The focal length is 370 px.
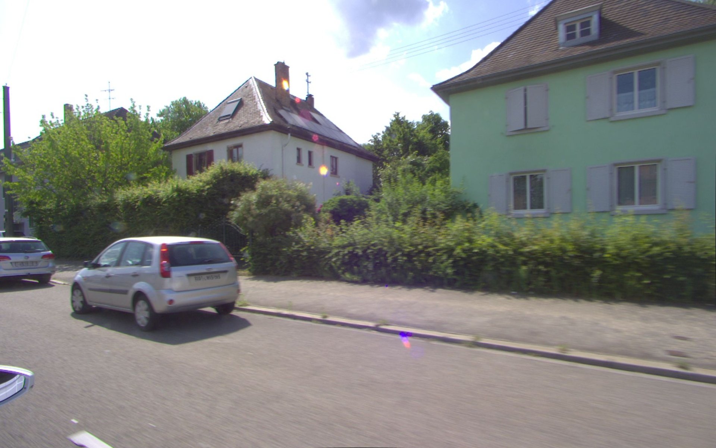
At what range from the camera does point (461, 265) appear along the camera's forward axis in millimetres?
8990

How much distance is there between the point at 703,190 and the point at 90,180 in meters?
28.4

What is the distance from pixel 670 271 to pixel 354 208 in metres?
11.5

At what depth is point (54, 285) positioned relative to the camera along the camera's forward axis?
11.1 m

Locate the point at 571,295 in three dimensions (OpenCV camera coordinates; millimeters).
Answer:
(4500, 1315, 7745)

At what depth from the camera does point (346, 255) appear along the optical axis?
35.1ft

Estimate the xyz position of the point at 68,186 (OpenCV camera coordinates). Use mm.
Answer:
(-15612, -2297, 19709)

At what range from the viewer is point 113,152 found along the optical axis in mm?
19424

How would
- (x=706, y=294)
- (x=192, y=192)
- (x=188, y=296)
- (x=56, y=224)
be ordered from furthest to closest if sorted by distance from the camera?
(x=56, y=224) → (x=192, y=192) → (x=706, y=294) → (x=188, y=296)

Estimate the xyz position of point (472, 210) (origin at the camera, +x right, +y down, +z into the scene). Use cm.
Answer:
(431, -74, 1387)

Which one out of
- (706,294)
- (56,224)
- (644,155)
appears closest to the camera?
(706,294)

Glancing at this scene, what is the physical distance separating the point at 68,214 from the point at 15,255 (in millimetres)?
10945

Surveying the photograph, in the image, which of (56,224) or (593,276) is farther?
(56,224)

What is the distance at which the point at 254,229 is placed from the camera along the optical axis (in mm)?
13099

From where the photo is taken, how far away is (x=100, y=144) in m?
23.0

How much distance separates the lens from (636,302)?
7.05 m

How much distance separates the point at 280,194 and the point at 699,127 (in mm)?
13274

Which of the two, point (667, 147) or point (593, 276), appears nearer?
point (593, 276)

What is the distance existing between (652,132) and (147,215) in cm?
1875

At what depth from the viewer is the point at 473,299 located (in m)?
7.70

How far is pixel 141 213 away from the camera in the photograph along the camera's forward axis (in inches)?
635

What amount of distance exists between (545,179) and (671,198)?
3574mm

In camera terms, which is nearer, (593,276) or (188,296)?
(188,296)
